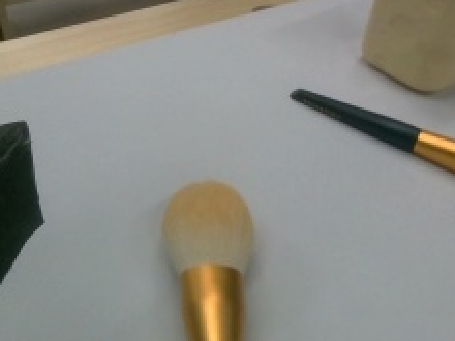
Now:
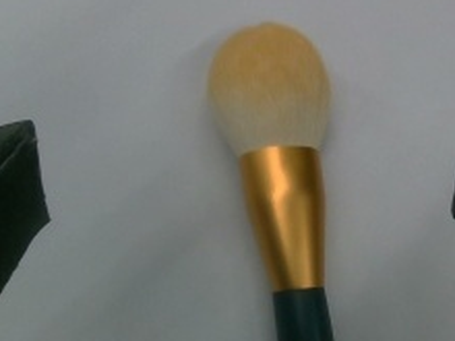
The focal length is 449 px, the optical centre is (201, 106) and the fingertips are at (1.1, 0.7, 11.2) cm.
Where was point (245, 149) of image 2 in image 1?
[184, 267]
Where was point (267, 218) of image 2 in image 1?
[197, 319]
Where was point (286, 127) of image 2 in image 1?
[216, 250]
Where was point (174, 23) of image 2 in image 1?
[142, 183]
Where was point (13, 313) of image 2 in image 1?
out of view
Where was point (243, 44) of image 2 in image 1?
[188, 191]
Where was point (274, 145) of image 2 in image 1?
[206, 263]
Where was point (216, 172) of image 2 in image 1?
[162, 291]
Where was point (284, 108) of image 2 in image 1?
[215, 236]
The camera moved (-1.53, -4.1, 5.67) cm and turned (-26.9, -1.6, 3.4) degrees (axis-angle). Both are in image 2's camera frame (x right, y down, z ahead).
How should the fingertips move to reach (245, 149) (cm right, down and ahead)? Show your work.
Same point in image 1: (184, 267)
Lens distortion: small
Without the rotation = (184, 267) rotated by (26.9, 1.6, -3.4) degrees = (200, 50)
Disparity in y = 50 - 149 = -99 px
Pixels from centre = 50 - 106 = -56 px
Depth = (focal length * move down - pixels from centre * move ahead) / disparity = (449 * (-4.1) - (-56) * 5.67) / (-99) = (-1840.9 - (-317.52)) / (-99) = -1523.38 / (-99) = 15.4 cm
Right of the camera = (x - centre x) * depth / focal length = (245 - 201) * 15.4 / 449 = 1.5 cm
Down from the camera = (y - centre y) * depth / focal length = (149 - 106) * 15.4 / 449 = 1.5 cm
Offset = (right, down, depth) - fingertips = (1.5, 1.5, 15.4) - (1.1, 0.7, 11.2) = (0.4, 0.8, 4.2) cm
Between the fingers? no
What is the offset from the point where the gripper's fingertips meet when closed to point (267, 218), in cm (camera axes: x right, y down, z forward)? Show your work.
Same point in image 1: (197, 319)
Lens distortion: small
Without the rotation = (197, 319) rotated by (26.9, 1.6, -3.4) degrees = (215, 94)
Disparity in y = 94 - 218 = -124 px
Pixels from centre = 94 - 106 = -12 px
Depth = (focal length * move down - pixels from centre * move ahead) / disparity = (449 * (-4.1) - (-12) * 5.67) / (-124) = (-1840.9 - (-68.04)) / (-124) = -1772.86 / (-124) = 14.3 cm
Right of the camera = (x - centre x) * depth / focal length = (267 - 201) * 14.3 / 449 = 2.1 cm
Down from the camera = (y - centre y) * depth / focal length = (218 - 106) * 14.3 / 449 = 3.6 cm
Offset = (right, down, depth) - fingertips = (2.1, 3.6, 14.3) - (1.1, 0.7, 11.2) = (1.0, 2.9, 3.1) cm
Between the fingers? no
